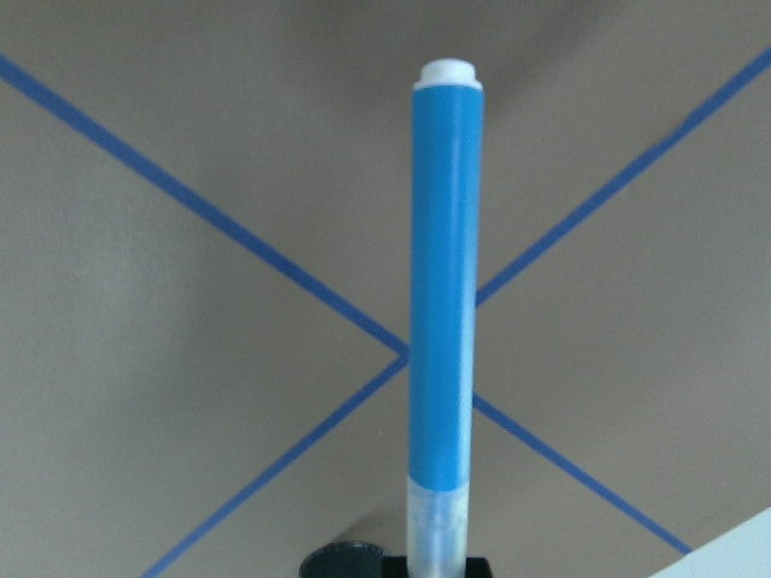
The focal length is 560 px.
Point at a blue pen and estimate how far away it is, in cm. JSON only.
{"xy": [448, 96], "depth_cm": 10.9}
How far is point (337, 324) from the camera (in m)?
0.359
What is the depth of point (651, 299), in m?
0.378
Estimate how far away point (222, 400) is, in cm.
37.5
